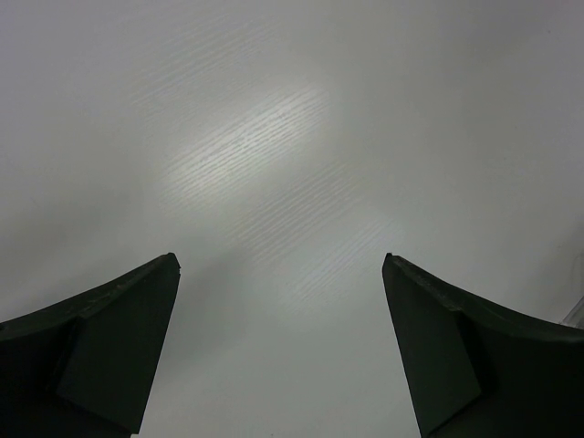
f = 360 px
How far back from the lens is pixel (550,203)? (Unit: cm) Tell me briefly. In this image, the depth of pixel (550,203) is roughly 44.2 centimeters.
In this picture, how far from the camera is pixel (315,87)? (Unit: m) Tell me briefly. The distance between the lens and pixel (315,87) is 0.310 meters.
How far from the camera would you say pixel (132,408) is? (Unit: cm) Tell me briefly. The distance between the lens and pixel (132,408) is 10.8 centimeters.
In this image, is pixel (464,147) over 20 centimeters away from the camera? Yes.
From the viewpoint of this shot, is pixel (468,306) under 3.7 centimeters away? No.
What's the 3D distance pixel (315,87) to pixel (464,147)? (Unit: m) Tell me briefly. As the crow flies, pixel (315,87) to pixel (464,147) is 0.183 meters.
